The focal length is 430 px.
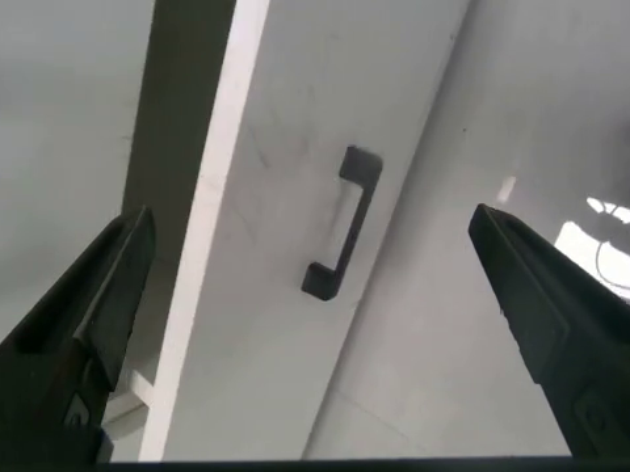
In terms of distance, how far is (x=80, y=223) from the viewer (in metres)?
0.213

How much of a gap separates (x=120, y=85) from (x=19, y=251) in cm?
9.2

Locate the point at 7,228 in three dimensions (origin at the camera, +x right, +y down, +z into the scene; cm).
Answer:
(-14.0, -0.3, 18.4)

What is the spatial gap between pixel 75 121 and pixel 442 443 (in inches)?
28.82

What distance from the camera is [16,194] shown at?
182mm

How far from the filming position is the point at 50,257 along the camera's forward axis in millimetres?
207

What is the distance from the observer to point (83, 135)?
19.6cm

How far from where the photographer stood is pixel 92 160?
20.5cm

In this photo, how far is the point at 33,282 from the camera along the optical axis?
0.669 ft

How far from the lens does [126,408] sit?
29.8 centimetres

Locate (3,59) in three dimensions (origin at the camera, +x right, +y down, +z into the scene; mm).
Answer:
(-122, -69, 159)

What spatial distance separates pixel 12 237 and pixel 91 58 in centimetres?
9.0

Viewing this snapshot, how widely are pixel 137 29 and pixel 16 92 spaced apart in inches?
2.46

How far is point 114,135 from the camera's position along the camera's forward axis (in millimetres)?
210

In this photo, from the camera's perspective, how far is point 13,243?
189 millimetres

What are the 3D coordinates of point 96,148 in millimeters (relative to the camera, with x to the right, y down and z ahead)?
(-108, -43, 204)
